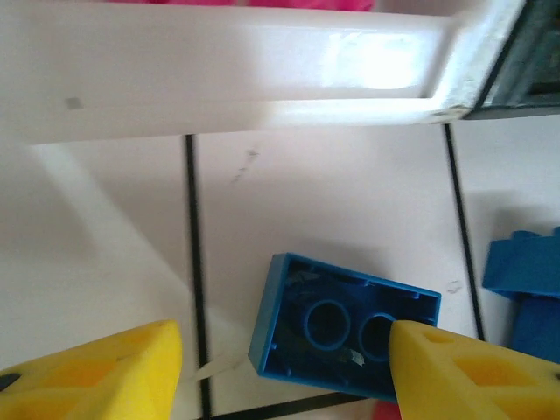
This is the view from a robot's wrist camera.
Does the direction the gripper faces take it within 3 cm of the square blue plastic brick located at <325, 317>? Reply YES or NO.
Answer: YES.
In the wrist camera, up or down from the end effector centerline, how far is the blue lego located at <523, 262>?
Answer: 0.5 cm up.
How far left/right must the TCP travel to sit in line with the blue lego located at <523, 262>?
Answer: 8.2 cm to the right.
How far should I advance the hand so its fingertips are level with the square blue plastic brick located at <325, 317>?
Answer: 0.8 cm.
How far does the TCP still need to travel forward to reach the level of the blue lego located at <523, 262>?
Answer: 2.9 cm.
